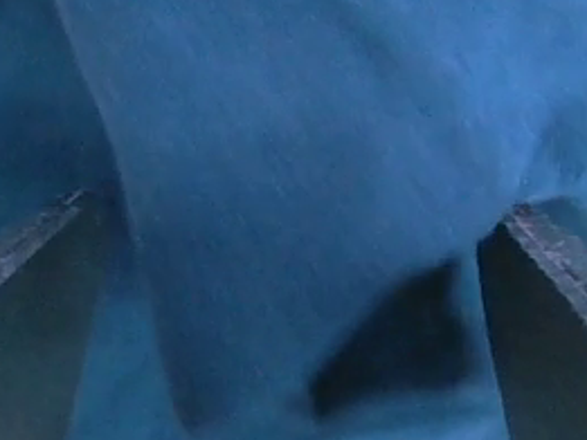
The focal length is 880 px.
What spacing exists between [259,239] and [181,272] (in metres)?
0.012

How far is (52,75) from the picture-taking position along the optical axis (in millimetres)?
143

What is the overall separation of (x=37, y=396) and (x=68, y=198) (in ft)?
0.118

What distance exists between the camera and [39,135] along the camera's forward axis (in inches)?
5.76

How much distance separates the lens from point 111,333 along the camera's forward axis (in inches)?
6.54

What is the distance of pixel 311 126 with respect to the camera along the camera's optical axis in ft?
0.400

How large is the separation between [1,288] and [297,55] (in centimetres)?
4.9

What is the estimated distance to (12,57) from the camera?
141 millimetres

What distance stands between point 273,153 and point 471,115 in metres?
0.029

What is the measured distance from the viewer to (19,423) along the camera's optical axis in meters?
0.114

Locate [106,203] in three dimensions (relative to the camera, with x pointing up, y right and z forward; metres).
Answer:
(0.003, -0.032, 0.152)

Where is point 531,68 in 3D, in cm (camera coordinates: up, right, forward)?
(2.2, 3.5, 12.7)

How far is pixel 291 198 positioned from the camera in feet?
0.406

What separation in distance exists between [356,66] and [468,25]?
0.018 meters

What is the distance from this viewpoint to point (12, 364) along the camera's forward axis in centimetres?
11.0

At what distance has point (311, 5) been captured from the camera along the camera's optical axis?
119mm

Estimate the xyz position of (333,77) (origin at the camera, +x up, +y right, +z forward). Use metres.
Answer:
(0.020, 0.006, 0.121)

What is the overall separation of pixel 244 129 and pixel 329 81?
1.4 cm
